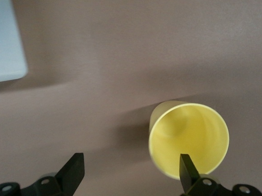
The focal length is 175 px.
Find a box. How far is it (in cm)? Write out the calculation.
Location: (8, 44)
Endpoints: (12, 2), (12, 80)
Size in pixels = 80 - 2 = 78 px
Actual size ≈ 9.3 cm
Depth = focal length × actual size / size in pixels = 175 × 9.3 / 78 = 20.9 cm
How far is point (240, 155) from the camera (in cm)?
25.9
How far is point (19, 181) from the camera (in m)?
0.243
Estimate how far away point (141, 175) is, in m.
0.253
